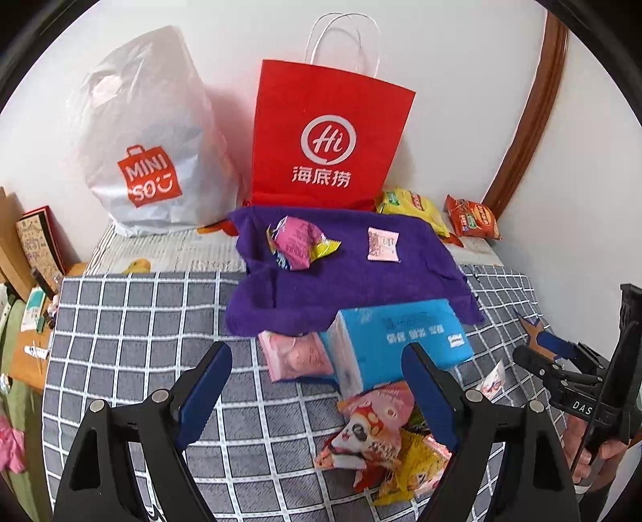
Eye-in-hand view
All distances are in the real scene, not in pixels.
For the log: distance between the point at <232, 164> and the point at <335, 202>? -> 18.9 cm
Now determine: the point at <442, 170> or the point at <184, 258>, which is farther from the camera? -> the point at <442, 170>
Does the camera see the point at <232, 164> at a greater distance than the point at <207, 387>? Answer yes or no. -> yes
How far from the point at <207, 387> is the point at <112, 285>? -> 28.6 cm
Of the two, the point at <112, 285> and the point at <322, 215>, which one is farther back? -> the point at <322, 215>
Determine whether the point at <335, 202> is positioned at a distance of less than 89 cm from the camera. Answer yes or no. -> yes
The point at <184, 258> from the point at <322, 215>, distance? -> 23.5 cm
